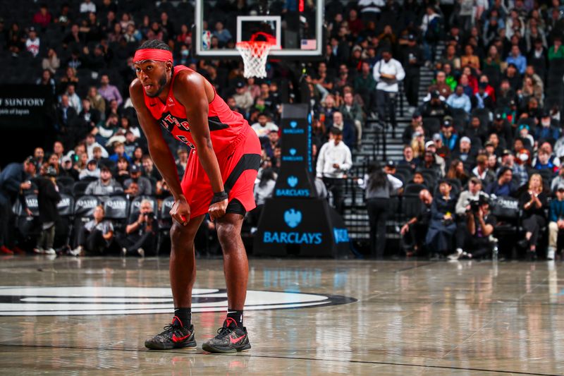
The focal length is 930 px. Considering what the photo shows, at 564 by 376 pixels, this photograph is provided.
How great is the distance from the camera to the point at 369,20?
23422mm

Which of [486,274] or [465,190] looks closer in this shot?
[486,274]

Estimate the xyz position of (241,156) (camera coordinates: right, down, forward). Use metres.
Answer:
(-0.24, -0.19, 5.57)

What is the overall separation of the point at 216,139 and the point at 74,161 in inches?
543

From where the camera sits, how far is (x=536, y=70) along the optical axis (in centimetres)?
2055

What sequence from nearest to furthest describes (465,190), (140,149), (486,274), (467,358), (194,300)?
(467,358) → (194,300) → (486,274) → (465,190) → (140,149)

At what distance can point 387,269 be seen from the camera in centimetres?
1212

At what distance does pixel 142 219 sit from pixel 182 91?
11.1 metres

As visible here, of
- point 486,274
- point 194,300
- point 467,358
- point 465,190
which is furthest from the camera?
point 465,190

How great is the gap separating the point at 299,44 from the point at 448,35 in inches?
332

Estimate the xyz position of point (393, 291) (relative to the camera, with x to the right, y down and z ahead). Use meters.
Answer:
(1.06, 0.99, 8.82)

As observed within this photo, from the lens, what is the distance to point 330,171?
17000 mm

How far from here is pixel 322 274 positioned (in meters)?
11.4

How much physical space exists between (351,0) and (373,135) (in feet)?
19.6

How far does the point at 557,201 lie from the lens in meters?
15.4

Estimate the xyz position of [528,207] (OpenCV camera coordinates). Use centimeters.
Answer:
(408, 33, 1534)

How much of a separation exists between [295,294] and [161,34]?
1631 cm

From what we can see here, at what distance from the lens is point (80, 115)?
21297mm

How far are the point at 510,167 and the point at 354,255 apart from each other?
311 cm

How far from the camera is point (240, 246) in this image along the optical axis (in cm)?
541

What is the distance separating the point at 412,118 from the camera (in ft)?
67.5

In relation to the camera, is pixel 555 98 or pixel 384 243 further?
pixel 555 98

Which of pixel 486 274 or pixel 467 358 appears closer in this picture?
pixel 467 358
